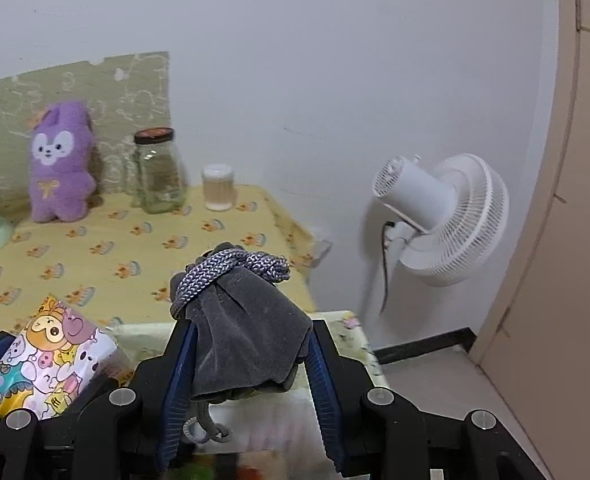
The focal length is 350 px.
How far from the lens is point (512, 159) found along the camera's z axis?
890 millimetres

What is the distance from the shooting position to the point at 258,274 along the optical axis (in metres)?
0.126

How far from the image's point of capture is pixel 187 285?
0.392 feet

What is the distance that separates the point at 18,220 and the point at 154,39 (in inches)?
17.14

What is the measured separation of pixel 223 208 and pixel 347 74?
0.374 meters

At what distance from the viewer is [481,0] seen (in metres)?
0.631

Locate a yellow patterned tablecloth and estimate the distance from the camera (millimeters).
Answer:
(54, 273), 407 millimeters

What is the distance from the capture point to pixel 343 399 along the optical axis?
7.9cm

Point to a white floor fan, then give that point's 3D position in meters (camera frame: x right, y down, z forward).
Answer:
(447, 216), at (0.301, -0.046, 0.645)

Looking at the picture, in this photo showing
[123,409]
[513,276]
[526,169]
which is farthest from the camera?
[513,276]

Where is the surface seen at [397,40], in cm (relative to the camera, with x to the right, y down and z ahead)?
(23.2, -42.5, 64.7)

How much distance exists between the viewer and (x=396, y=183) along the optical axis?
0.612 metres

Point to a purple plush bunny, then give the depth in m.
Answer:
[61, 165], 0.498 m

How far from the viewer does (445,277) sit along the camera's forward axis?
0.634 metres

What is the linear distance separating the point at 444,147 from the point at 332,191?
319 mm

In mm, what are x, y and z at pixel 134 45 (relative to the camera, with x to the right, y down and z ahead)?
(-283, -359, 522)

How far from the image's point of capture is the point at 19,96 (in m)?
0.484

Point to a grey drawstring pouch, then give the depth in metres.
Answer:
[248, 336], 0.110 metres

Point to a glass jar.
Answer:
(158,173)

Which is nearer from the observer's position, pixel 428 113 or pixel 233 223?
pixel 233 223

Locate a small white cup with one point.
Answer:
[219, 187]

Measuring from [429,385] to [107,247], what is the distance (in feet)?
3.836

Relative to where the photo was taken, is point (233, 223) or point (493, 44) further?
point (493, 44)
